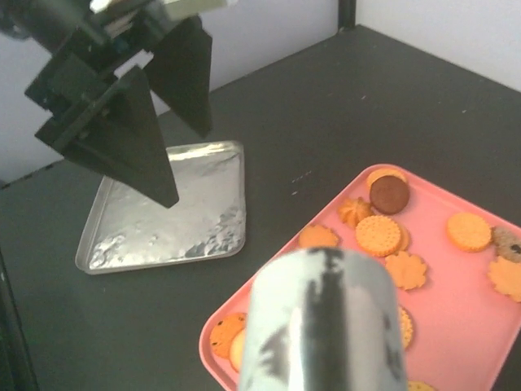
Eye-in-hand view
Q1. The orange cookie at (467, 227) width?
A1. 4.6 cm

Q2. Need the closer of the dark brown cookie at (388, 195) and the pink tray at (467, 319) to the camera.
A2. The pink tray

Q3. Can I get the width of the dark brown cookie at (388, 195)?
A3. 4.3 cm

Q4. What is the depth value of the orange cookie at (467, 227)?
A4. 37.6 cm

